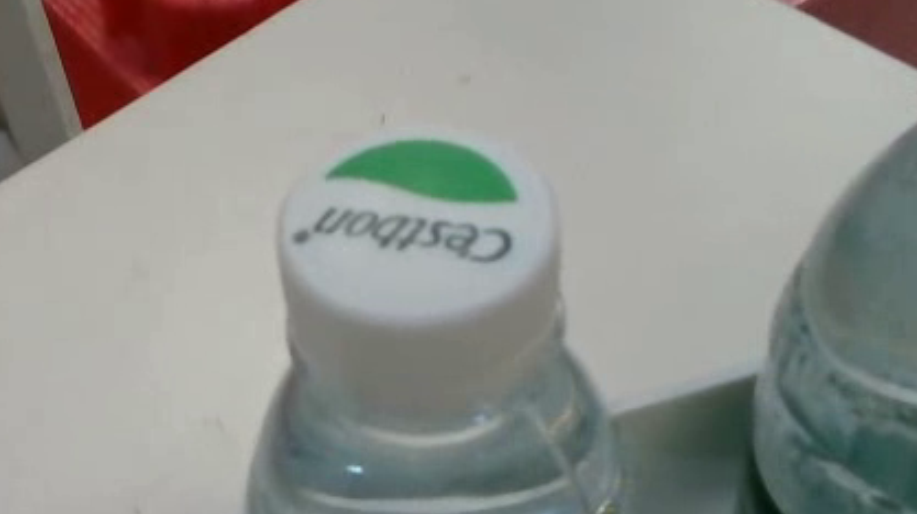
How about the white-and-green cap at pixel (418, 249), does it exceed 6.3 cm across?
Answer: No.
